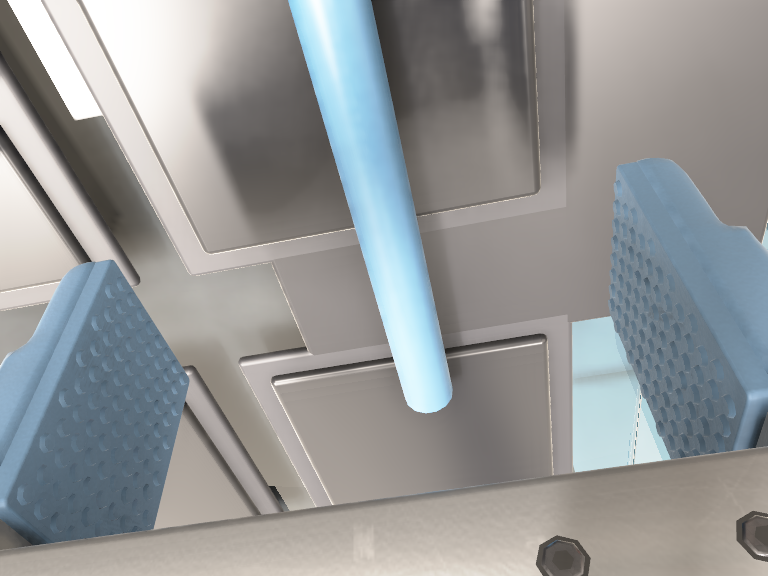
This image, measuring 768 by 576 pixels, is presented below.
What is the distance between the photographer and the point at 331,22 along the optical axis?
0.402 ft

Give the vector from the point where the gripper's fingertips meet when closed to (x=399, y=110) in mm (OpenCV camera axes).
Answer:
(6, -41, 18)

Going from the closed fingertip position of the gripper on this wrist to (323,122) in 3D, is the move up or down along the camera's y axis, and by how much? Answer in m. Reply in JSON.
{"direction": "up", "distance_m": 0.038}

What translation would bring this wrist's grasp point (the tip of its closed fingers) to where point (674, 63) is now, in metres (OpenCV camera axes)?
(0.068, -0.051, 0.015)

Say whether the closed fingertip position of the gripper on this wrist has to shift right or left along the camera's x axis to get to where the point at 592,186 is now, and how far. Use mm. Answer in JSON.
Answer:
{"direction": "right", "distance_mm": 57}

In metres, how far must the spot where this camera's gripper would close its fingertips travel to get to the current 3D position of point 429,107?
0.047

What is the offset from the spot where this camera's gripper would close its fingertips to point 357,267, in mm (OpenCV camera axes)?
(-6, -5, 53)

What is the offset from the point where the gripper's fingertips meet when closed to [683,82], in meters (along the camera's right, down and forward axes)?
(0.072, -0.048, 0.018)

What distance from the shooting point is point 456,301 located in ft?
0.640

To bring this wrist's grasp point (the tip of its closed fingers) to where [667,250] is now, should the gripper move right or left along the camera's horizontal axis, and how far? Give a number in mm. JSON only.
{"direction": "right", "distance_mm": 44}

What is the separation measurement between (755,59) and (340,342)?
5.30 inches

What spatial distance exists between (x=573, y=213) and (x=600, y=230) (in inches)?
0.42

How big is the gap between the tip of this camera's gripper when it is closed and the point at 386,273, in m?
0.035

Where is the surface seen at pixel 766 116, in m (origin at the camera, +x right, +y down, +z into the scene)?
(0.093, -0.042, 0.156)

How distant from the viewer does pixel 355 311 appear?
0.197 meters

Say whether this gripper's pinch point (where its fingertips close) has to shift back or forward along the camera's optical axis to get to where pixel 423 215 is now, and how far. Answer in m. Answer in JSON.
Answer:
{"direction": "forward", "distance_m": 0.039}

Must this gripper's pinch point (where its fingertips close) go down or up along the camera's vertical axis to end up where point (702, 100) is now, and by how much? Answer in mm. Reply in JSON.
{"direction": "up", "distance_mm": 44}

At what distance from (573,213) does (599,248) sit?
0.63 inches

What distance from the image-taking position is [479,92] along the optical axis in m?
0.147

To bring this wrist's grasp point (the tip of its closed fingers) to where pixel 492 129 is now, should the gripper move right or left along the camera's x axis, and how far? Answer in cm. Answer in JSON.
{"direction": "right", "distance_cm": 2.8}
